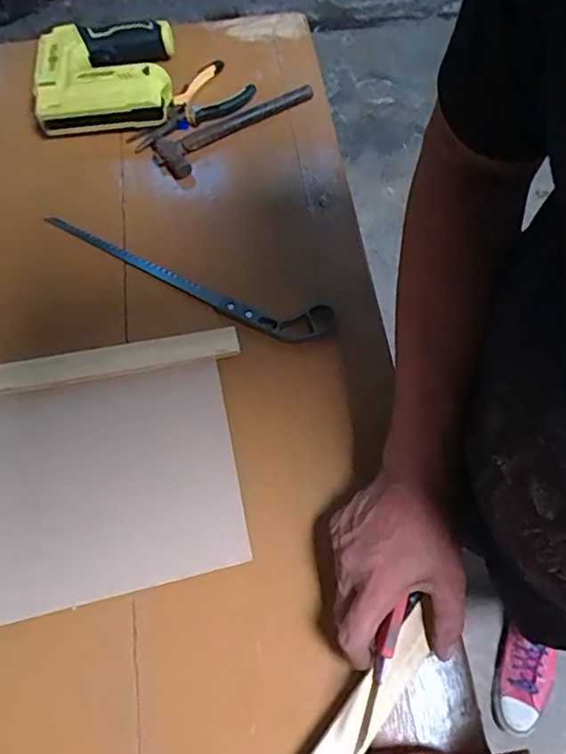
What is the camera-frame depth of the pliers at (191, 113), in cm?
68.2
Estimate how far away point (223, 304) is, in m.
0.571
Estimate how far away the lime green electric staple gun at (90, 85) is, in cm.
67.1
